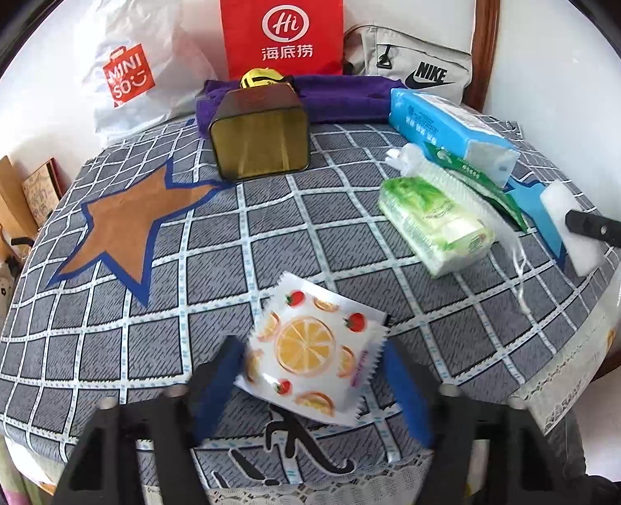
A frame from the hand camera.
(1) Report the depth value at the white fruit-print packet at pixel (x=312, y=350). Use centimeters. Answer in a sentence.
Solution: The white fruit-print packet at pixel (x=312, y=350) appears at a camera distance of 9.8 centimeters.
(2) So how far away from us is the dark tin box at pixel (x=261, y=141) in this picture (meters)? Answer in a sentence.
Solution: Along the camera's viewing axis, the dark tin box at pixel (x=261, y=141) is 0.191 meters out.
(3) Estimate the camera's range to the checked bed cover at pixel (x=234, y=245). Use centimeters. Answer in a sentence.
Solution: The checked bed cover at pixel (x=234, y=245) is at a depth of 15.8 centimeters.
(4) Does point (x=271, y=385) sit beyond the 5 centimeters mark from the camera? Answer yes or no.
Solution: Yes.
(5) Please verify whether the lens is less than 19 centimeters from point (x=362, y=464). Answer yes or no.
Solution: Yes.
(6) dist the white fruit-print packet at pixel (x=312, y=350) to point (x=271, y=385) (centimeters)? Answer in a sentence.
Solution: The direct distance between the white fruit-print packet at pixel (x=312, y=350) and point (x=271, y=385) works out to 2.4 centimeters.
